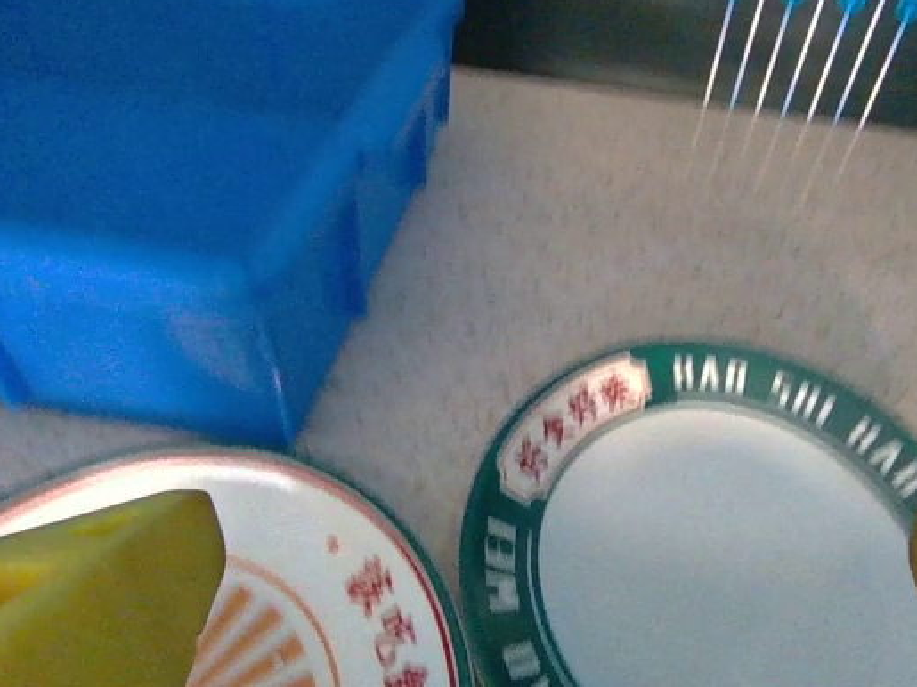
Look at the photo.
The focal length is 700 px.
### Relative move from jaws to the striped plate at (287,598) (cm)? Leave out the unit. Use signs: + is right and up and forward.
(-8.3, -11.1, 7.5)

